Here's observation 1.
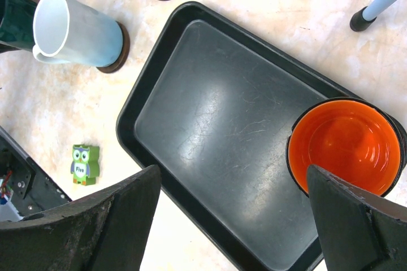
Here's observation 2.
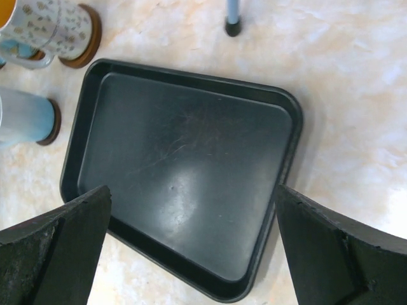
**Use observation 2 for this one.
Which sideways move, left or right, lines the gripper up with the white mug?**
Left

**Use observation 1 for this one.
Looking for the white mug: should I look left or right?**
Left

